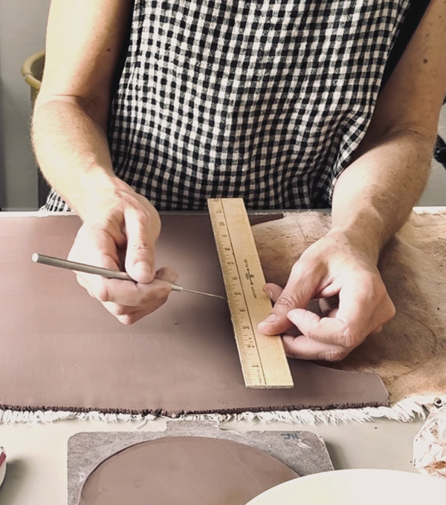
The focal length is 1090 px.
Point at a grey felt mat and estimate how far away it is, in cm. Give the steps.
Location: (270, 443)
Edge pixels: (68, 452), (324, 443)
Apparent size = √((324 − 68)² + (452 − 443)²) = 256 px
Real size ≈ 15.9 cm
Distance = focal length × real size ÷ apparent size = 1090 × 15.9 ÷ 256 = 67.7 cm
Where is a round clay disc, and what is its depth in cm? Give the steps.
Location: (183, 474)
Edge pixels: (85, 481), (295, 472)
Apparent size = √((295 − 85)² + (481 − 472)²) = 210 px
Real size ≈ 12.5 cm
Distance = focal length × real size ÷ apparent size = 1090 × 12.5 ÷ 210 = 64.9 cm
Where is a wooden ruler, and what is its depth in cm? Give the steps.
Location: (247, 296)
Edge pixels: (222, 198), (270, 387)
Apparent size = √((270 − 222)² + (387 − 198)²) = 195 px
Real size ≈ 14.4 cm
Distance = focal length × real size ÷ apparent size = 1090 × 14.4 ÷ 195 = 80.5 cm
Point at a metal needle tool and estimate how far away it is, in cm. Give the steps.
Location: (102, 272)
Edge pixels: (31, 257), (224, 298)
Apparent size = √((224 − 31)² + (298 − 257)²) = 197 px
Real size ≈ 12.9 cm
Distance = focal length × real size ÷ apparent size = 1090 × 12.9 ÷ 197 = 71.4 cm
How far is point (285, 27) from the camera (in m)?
0.893
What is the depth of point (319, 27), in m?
0.900
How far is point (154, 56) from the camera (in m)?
0.909
